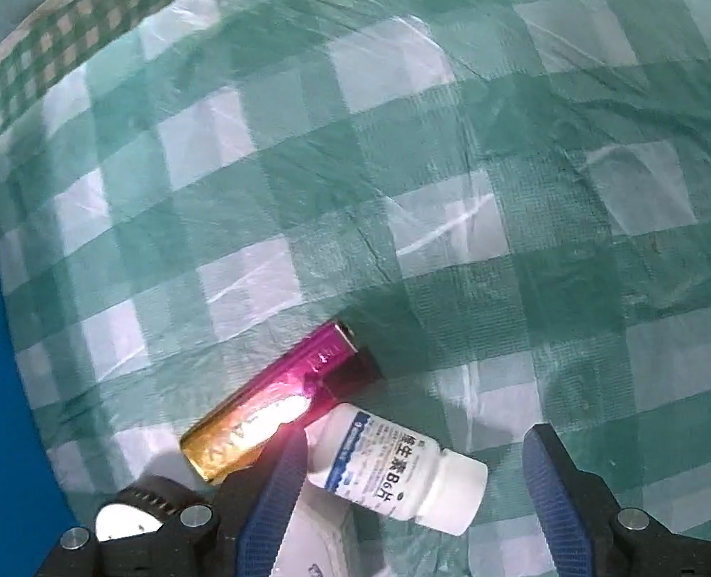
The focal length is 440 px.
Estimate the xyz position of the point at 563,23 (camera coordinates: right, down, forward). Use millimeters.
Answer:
(65, -91, 114)

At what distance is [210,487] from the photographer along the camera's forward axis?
156 millimetres

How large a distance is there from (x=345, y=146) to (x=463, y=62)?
0.047 metres

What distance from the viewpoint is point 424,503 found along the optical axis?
0.363ft

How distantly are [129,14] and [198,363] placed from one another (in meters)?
0.157

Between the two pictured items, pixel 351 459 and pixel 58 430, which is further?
pixel 58 430

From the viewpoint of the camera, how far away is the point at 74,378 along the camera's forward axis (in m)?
0.170

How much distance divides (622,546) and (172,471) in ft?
0.539

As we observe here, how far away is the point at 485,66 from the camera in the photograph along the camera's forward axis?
0.122 m

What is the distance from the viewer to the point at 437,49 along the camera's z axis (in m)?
0.125

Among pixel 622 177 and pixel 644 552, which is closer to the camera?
pixel 644 552

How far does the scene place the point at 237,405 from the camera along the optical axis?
137mm

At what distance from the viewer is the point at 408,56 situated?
0.127m

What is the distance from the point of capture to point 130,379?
16.1 centimetres

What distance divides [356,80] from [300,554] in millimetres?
158

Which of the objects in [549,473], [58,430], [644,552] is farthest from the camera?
[58,430]

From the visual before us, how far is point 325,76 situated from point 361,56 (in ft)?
0.044

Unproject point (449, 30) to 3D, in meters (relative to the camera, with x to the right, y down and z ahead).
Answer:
(0.028, -0.085, 0.123)

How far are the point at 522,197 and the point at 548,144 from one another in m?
0.019

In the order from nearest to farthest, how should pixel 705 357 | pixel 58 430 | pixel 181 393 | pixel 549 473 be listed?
pixel 549 473, pixel 705 357, pixel 181 393, pixel 58 430

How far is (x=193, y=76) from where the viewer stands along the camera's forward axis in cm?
14.4

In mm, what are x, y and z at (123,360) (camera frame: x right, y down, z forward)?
(-96, 27, 161)

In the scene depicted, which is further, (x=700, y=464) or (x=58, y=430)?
(x=58, y=430)
